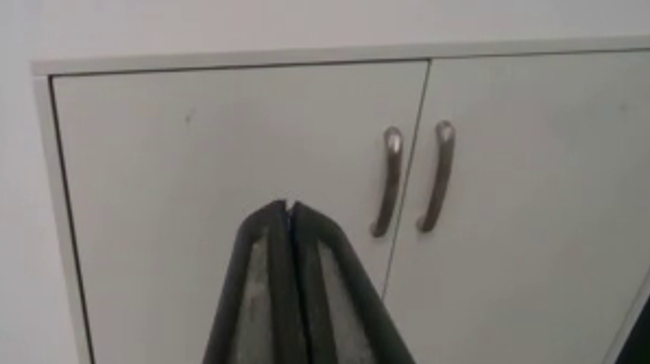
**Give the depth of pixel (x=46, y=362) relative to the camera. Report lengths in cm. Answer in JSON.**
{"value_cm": 88.3}

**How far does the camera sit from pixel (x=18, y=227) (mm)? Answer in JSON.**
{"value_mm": 762}

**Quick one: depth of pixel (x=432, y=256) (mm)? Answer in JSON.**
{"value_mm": 566}

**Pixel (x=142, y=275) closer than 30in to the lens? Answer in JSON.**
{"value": true}

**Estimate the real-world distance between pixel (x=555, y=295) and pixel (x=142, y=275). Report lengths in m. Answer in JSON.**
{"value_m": 0.354}

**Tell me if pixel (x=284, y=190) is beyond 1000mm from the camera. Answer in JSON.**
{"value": false}

